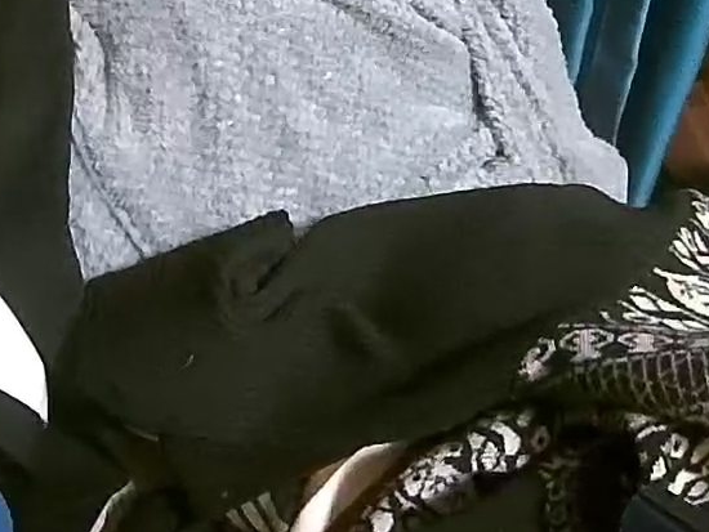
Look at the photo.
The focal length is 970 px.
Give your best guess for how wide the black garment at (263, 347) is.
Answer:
4.1 in.
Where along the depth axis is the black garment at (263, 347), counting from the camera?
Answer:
16.1 in.
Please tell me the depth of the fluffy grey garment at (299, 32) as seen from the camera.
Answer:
18.3 in.
